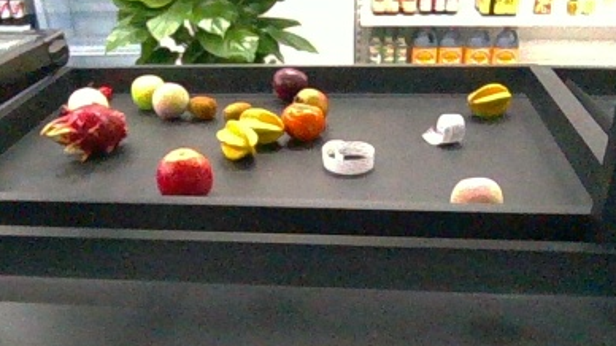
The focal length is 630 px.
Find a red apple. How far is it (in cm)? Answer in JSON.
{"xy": [184, 169], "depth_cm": 103.4}
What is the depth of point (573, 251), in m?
0.786
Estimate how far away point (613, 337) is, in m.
0.747
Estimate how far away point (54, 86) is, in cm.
146.7
